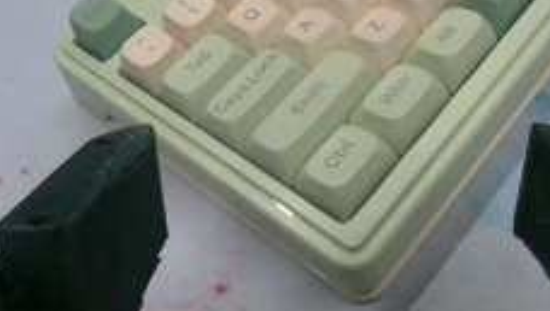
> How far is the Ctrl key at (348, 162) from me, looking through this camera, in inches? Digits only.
5.0
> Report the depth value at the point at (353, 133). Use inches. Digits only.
5.2
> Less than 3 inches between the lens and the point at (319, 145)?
nope
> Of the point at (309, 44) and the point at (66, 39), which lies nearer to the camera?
point at (309, 44)
